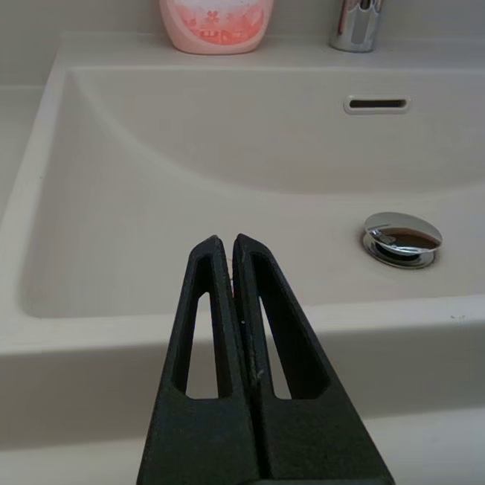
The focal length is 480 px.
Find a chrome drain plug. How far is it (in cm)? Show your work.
Pixel: (402, 238)
Endpoints: (363, 229), (437, 251)
Apparent size = sqrt((437 - 363)**2 + (251 - 229)**2) = 77 px
True size ~ 6.2 cm
Distance from the camera = focal length * true size / apparent size = 480 * 6.2 / 77 = 38.6 cm
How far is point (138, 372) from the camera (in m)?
0.177
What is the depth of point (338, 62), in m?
0.459
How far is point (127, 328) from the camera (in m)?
0.174
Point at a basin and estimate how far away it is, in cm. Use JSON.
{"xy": [230, 185], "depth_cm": 46.9}
